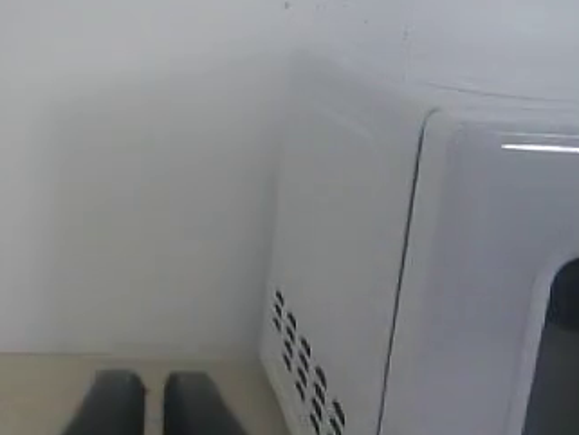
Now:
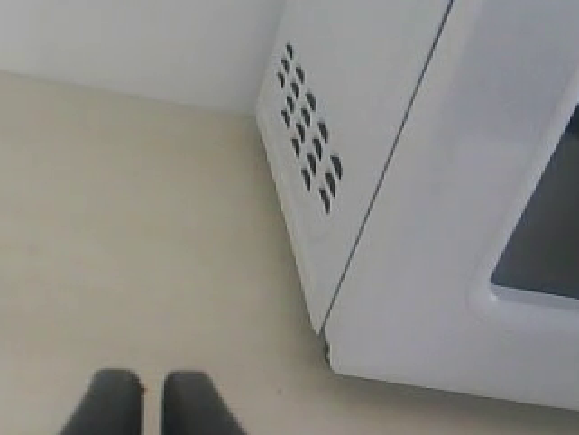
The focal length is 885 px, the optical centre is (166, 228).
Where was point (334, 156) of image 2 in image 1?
[335, 401]
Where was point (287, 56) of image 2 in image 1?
[279, 303]
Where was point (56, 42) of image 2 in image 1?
[63, 319]
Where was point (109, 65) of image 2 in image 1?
[115, 332]
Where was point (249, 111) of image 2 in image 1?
[255, 355]
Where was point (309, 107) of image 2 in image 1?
[305, 352]
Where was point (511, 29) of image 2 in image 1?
[460, 279]
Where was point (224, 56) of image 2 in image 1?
[222, 308]
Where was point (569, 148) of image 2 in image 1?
[545, 375]
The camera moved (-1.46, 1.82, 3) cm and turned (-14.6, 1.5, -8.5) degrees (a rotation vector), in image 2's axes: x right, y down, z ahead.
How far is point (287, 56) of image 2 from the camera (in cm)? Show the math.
Match in image 1: (279, 303)
Lens distortion: small
With the camera's turn undone = (279, 303) rotated by (14.6, -1.5, 8.5) degrees = (261, 91)
Shift in y = 91 − 56 = 35 px
Pixels from centre = 91 − 228 = -137 px
Depth = (focal length × move down − pixels from centre × move ahead) ÷ shift = (885 × 1.82 − (-137) × 3) ÷ 35 = (1610.7 − (-411)) ÷ 35 = 2021.7 ÷ 35 = 57.8 cm
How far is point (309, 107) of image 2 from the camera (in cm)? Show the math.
Match in image 1: (305, 352)
Lens distortion: small
With the camera's turn undone = (305, 352) rotated by (14.6, -1.5, 8.5) degrees = (278, 143)
Shift in y = 143 − 107 = 36 px
Pixels from centre = 143 − 228 = -85 px
Depth = (focal length × move down − pixels from centre × move ahead) ÷ shift = (885 × 1.82 − (-85) × 3) ÷ 36 = (1610.7 − (-255)) ÷ 36 = 1865.7 ÷ 36 = 51.8 cm
